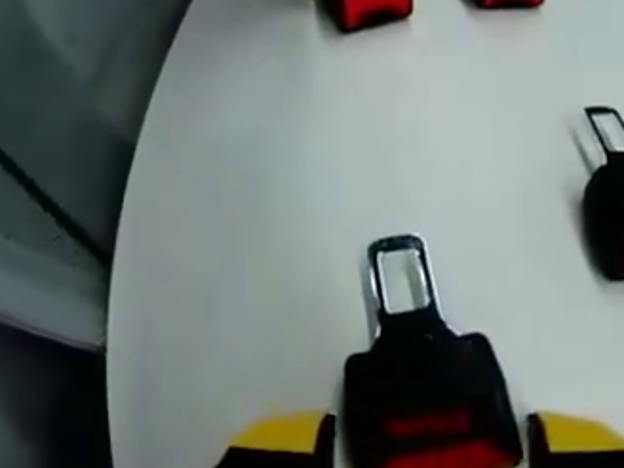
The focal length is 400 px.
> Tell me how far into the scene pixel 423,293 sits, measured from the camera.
0.143 m
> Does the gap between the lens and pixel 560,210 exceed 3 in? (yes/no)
yes
